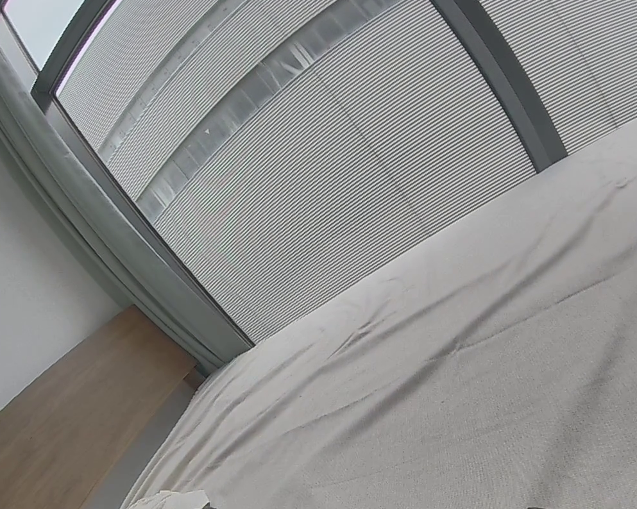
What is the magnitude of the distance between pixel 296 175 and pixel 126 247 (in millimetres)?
720

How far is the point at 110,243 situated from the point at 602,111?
1.794 meters

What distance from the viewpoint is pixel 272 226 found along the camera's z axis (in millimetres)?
1285

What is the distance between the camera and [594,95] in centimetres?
81.1

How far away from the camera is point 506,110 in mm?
972

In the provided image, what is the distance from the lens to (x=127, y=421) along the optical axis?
3.351ft

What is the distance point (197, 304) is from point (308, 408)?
932 millimetres

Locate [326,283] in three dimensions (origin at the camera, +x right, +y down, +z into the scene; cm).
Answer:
(2.8, 10.9, 127.9)

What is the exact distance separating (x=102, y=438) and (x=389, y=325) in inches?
40.65

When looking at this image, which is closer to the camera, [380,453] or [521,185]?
[380,453]

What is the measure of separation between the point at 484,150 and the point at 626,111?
0.497 metres

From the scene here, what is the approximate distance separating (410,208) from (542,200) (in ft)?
1.660

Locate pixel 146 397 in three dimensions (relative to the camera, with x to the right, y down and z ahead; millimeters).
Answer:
(-682, 506, 1143)

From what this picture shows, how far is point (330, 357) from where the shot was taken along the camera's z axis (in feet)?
2.198

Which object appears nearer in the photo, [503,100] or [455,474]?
[455,474]

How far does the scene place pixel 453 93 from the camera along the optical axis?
1025mm

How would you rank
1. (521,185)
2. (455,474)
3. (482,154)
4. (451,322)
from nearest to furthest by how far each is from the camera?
(455,474) → (451,322) → (521,185) → (482,154)

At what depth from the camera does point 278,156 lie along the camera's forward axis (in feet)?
3.984

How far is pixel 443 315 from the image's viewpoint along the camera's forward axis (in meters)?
0.510

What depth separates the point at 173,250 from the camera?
56.10 inches

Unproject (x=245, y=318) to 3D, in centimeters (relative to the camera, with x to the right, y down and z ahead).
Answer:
(-31.8, 26.2, 141.2)

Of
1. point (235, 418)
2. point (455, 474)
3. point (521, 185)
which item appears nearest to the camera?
point (455, 474)

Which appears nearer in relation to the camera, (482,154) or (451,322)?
(451,322)
